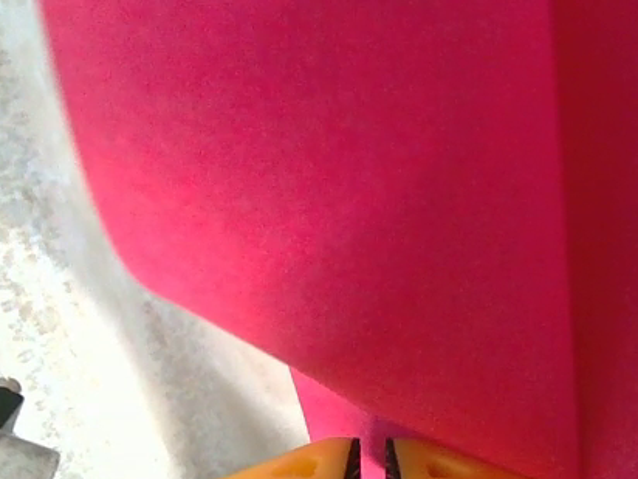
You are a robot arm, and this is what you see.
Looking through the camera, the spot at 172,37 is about 4.2 inches away.
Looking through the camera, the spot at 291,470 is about 3.1 inches away.
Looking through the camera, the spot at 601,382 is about 2.4 inches away.
